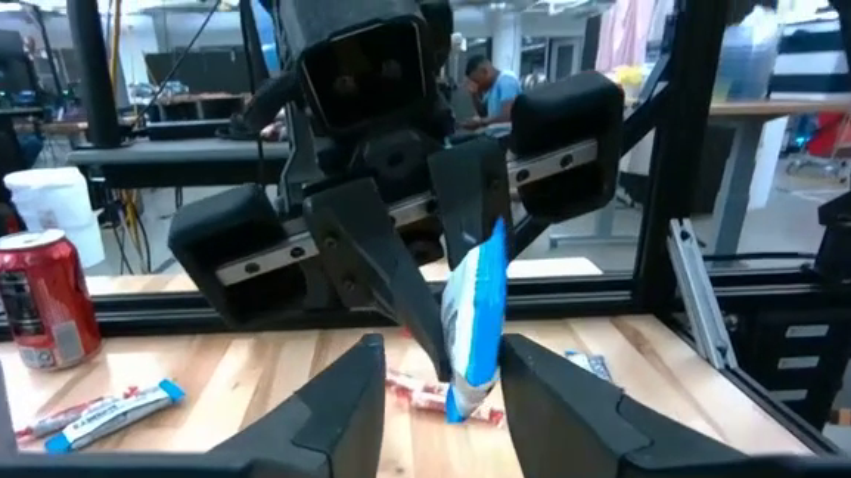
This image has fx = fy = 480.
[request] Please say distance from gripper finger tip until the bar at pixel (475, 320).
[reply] 2.0 cm.
